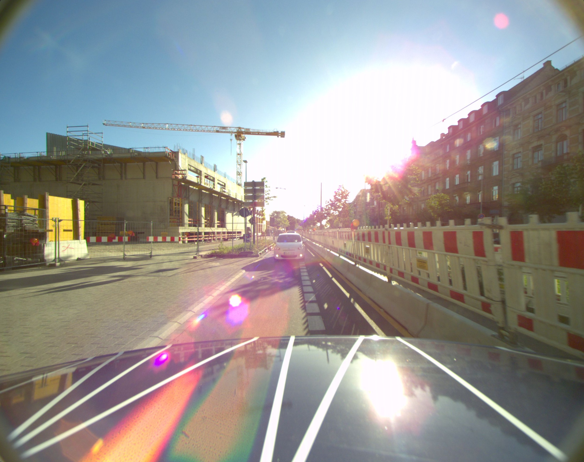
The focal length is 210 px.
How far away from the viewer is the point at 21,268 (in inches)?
307

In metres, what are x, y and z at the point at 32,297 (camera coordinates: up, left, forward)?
(-1.62, 6.58, 5.18)

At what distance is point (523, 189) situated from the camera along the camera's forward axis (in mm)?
21719

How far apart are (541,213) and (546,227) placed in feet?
20.5

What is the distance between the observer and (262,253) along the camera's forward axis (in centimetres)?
1454

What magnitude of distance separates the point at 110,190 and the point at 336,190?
27918 millimetres

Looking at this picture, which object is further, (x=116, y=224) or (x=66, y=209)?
(x=116, y=224)

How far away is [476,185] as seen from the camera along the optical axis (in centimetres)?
3311

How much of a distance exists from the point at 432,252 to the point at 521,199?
28.0 m

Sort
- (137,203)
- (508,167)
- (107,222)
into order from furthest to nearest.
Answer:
(508,167)
(137,203)
(107,222)

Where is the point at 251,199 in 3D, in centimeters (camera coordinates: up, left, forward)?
(294, 359, 1767)

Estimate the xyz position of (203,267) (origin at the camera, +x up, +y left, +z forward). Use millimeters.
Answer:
(-1571, 4148, 9470)

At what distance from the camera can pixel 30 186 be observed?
27155 mm

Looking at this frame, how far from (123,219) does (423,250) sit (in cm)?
2933

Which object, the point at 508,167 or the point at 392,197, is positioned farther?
the point at 508,167

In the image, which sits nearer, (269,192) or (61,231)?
(61,231)

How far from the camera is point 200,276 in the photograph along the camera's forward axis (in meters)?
7.69

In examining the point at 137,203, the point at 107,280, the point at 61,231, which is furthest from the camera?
the point at 137,203

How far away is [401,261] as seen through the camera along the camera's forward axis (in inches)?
134

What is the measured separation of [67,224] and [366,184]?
48.3 feet

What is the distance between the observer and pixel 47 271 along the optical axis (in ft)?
26.9

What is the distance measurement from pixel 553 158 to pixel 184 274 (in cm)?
3831

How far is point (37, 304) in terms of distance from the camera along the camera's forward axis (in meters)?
4.67
